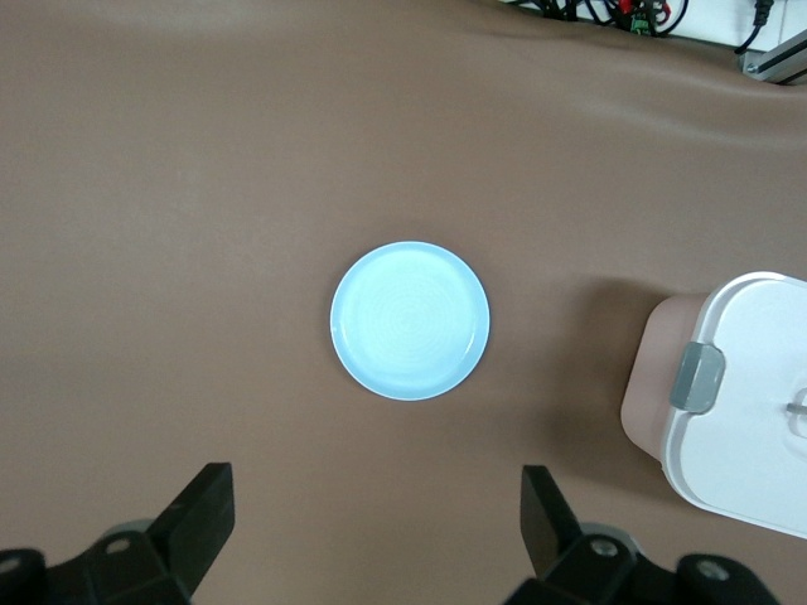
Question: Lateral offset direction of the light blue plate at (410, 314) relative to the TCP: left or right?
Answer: right

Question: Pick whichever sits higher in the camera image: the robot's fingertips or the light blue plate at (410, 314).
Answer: the light blue plate at (410, 314)

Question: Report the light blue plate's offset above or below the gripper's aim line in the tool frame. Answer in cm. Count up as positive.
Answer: +1.7

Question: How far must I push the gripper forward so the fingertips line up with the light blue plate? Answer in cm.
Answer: 42.2

